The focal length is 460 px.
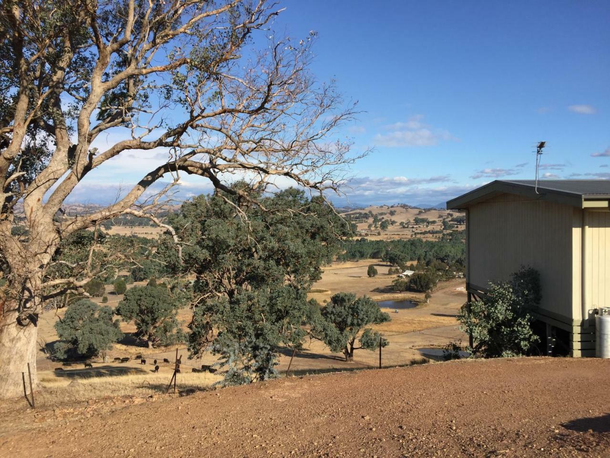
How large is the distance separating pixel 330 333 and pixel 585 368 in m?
15.2

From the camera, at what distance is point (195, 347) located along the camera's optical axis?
15.0 metres

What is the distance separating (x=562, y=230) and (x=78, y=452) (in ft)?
33.3

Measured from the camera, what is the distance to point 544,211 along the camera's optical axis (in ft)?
36.1

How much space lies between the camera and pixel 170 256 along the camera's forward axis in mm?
13758

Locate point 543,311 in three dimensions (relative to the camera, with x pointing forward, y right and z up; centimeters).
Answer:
(1115, 584, -201)

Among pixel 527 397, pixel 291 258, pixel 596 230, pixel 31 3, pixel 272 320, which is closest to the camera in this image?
pixel 527 397

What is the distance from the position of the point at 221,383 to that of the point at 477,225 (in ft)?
32.7

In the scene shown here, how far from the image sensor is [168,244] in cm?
1184

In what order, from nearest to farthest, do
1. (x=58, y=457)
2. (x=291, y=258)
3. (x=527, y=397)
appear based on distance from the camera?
(x=58, y=457) < (x=527, y=397) < (x=291, y=258)

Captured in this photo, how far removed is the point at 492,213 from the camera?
1389 centimetres

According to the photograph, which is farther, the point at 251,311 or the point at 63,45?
the point at 251,311

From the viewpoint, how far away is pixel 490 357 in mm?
11180

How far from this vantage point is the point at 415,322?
36094mm

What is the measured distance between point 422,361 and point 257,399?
10044 millimetres

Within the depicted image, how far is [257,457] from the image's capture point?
4844mm

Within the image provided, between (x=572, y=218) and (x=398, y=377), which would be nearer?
(x=398, y=377)

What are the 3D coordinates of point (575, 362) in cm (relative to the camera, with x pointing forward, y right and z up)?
(934, 555, -273)

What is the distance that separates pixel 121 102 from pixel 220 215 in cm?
648

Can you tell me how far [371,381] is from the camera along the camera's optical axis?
8.06 m

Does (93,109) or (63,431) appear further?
(93,109)

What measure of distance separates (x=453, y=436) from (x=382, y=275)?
6383 cm

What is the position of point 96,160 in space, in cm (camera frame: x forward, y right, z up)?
(910, -416, 137)
